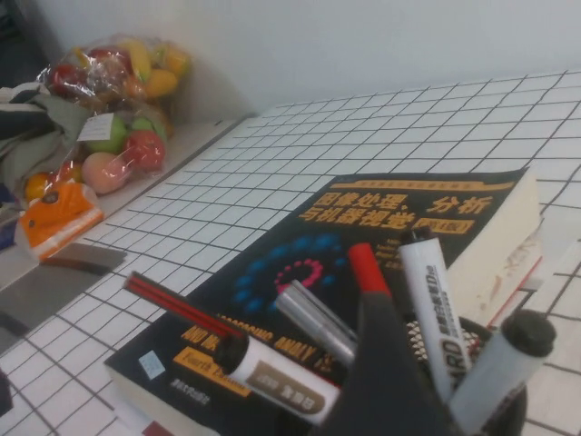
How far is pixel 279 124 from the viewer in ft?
3.100

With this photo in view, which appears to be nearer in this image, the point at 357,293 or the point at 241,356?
the point at 241,356

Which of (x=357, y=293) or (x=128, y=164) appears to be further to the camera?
(x=128, y=164)

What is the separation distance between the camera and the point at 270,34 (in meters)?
0.977

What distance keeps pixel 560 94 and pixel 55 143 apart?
0.855 m

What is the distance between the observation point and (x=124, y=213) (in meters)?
0.857

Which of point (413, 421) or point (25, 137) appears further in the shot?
point (25, 137)

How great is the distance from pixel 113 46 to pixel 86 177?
0.318 metres

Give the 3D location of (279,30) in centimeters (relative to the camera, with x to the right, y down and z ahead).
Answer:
(-0.7, -33.7, 95.6)

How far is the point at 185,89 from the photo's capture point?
1.250 meters

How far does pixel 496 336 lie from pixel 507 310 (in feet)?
0.664

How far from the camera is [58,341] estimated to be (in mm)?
567

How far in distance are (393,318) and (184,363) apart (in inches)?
10.42

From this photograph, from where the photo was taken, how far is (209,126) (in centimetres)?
116.0

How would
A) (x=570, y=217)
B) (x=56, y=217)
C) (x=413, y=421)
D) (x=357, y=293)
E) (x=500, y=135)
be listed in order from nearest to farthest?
1. (x=413, y=421)
2. (x=357, y=293)
3. (x=570, y=217)
4. (x=500, y=135)
5. (x=56, y=217)

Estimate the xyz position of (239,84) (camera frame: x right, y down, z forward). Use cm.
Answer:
(-8.9, -28.2, 111.0)

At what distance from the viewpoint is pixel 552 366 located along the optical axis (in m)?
0.307

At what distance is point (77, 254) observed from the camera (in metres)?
0.777

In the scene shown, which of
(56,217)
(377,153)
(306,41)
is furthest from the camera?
(306,41)

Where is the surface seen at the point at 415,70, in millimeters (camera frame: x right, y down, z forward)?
(194, -227, 811)

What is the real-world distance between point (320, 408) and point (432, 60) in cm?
68.1

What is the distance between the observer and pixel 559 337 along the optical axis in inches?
12.70

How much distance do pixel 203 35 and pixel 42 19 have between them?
71.5 cm
